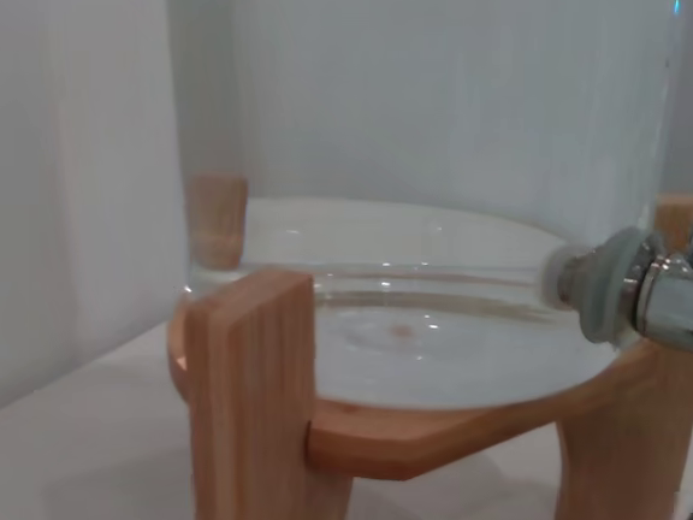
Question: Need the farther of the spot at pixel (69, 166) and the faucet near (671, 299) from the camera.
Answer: spot at pixel (69, 166)

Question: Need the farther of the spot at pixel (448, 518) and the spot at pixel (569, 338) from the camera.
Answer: spot at pixel (448, 518)

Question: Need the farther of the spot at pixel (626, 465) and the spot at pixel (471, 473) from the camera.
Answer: spot at pixel (471, 473)

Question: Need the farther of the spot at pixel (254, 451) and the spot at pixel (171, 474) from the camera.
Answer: spot at pixel (171, 474)

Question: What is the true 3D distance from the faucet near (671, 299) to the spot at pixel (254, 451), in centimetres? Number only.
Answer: 10.7

